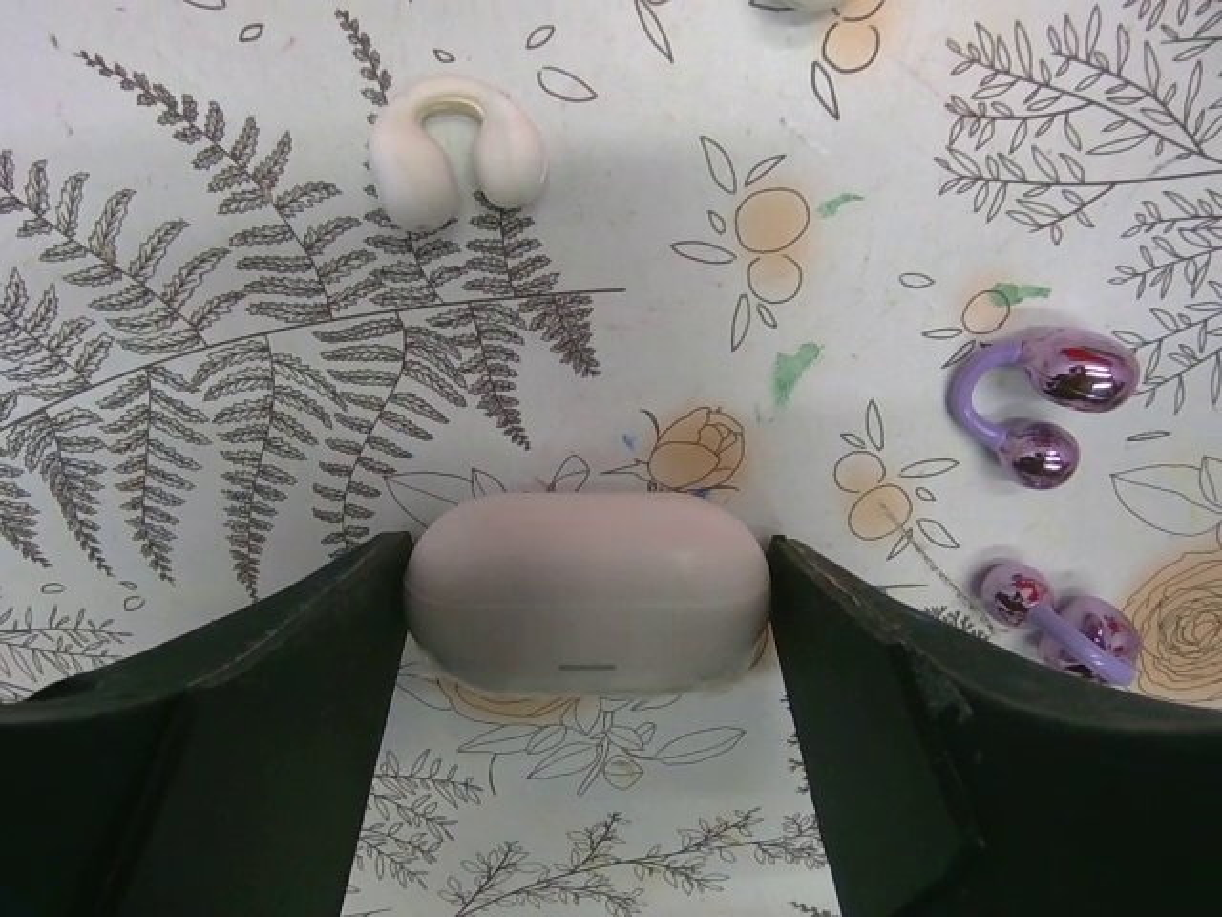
(1) i need the depth for the white charging case at column 537, row 593
Solution: 12.9 cm
(2) How long is the white charging case at column 537, row 593 please?
Solution: 6.5 cm
(3) How wide is the white charging case at column 537, row 593 from the gripper's point of view?
Solution: 3.6 cm
(4) Kindly provide the distance between the white charging case at column 537, row 593 and the purple earbud at column 1089, row 639.
Solution: 9.9 cm
(5) How far off is the purple earbud at column 1089, row 639 from whoever took this picture?
Solution: 13.2 cm
